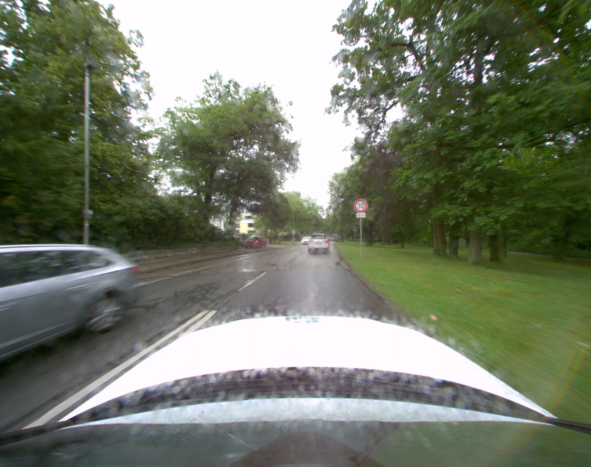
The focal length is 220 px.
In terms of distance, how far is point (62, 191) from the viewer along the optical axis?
7.94 metres

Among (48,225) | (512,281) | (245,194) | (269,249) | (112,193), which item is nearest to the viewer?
(512,281)

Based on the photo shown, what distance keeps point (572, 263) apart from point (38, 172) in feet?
93.4

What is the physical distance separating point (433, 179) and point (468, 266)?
4199mm

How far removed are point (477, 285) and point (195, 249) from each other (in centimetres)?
1714

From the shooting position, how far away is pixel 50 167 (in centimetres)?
761

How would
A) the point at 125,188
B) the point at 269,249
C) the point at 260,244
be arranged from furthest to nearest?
1. the point at 260,244
2. the point at 269,249
3. the point at 125,188

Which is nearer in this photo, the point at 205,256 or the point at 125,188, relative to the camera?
the point at 125,188

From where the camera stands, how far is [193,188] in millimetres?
18985

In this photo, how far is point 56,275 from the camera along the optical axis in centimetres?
318

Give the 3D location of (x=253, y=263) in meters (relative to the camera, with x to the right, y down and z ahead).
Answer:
(-2.44, 1.65, 11.75)

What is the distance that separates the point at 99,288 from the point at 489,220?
12.9 m

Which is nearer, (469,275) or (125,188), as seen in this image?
(469,275)

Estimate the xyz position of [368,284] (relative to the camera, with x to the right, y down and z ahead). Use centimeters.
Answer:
(193, 144, 617)

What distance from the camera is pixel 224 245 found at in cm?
2204

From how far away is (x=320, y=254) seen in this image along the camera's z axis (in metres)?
16.9

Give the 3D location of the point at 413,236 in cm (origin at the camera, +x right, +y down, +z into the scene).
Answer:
(2536, 93, 4901)

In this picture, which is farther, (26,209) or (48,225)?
(48,225)

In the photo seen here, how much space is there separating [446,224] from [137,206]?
1867cm

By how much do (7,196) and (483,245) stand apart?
1901 cm

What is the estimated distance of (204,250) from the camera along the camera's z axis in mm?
18282

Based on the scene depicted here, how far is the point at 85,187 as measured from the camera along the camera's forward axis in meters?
9.43

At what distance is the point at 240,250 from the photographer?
73.6 feet
